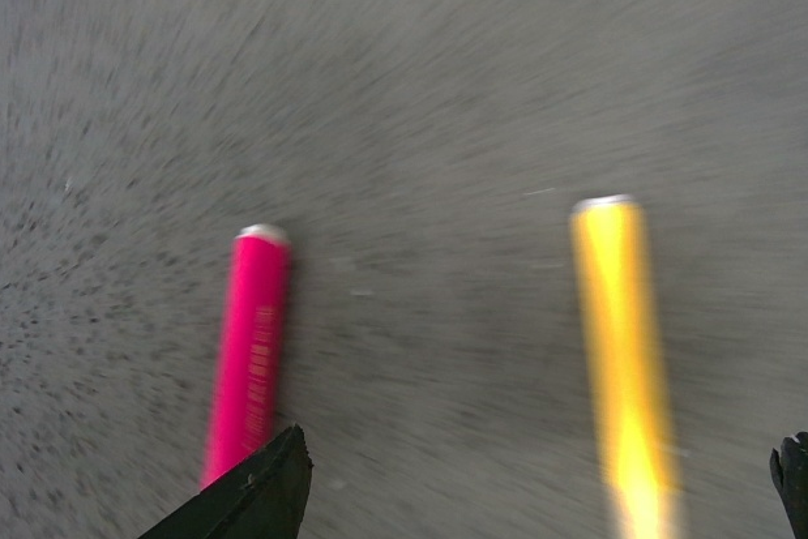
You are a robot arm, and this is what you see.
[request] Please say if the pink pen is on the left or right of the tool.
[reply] Left
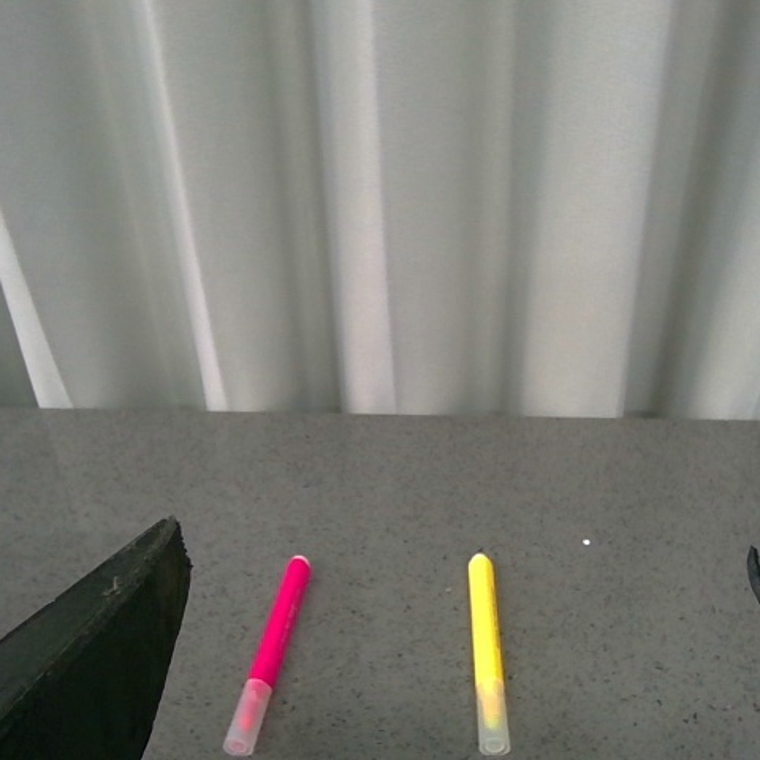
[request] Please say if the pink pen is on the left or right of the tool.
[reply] Left
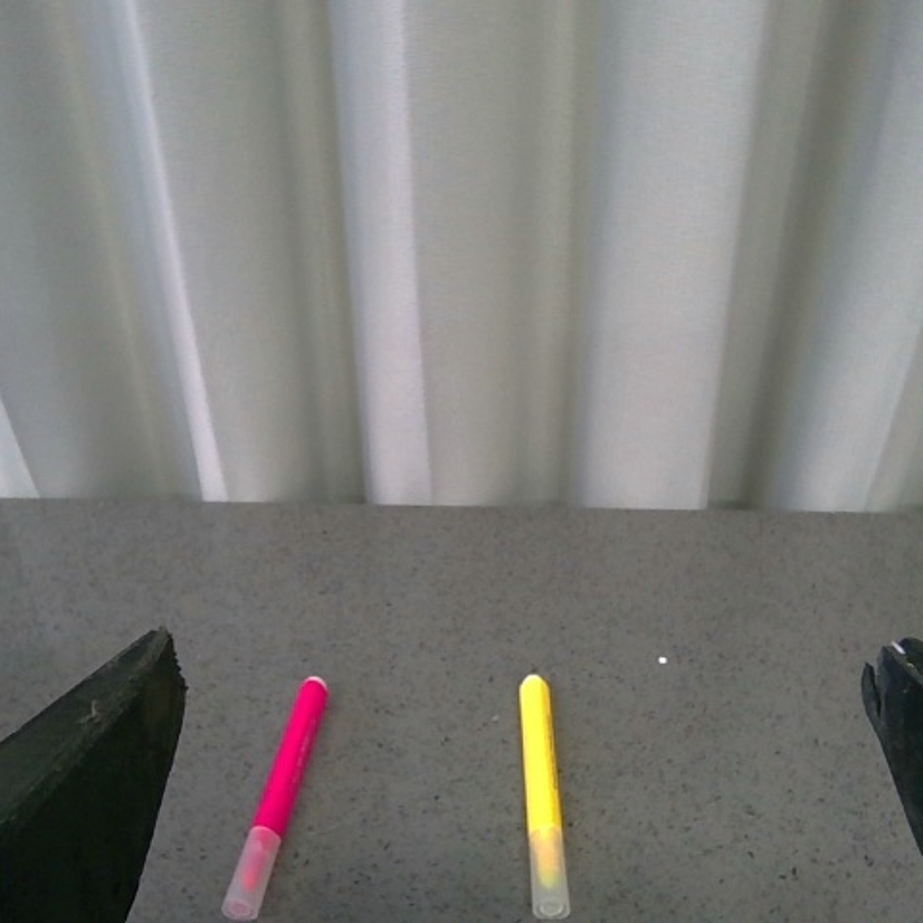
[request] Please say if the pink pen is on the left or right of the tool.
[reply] Left
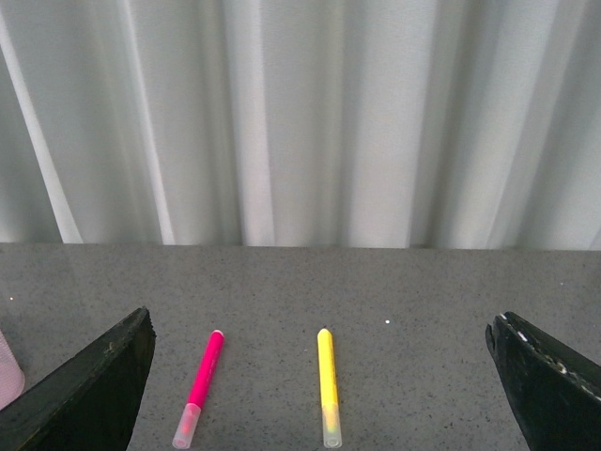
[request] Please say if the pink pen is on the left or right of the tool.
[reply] Left
